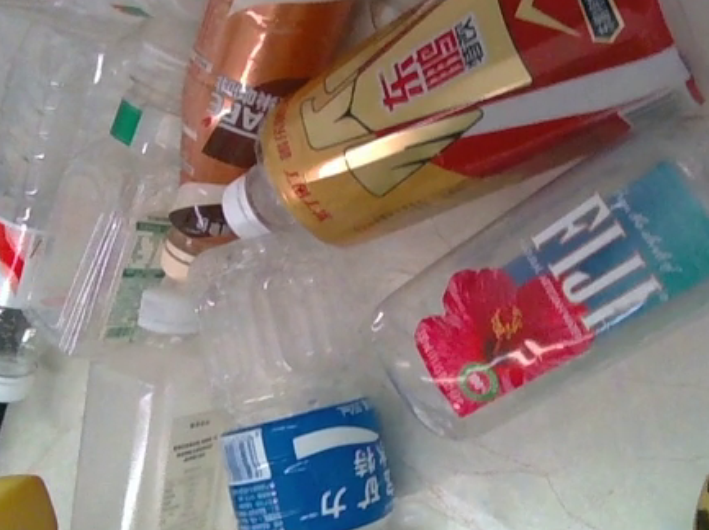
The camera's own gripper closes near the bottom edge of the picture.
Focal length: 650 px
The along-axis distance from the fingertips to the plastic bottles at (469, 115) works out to 0.125 meters.
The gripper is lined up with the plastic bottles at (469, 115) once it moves 0.029 meters right and 0.028 meters up.
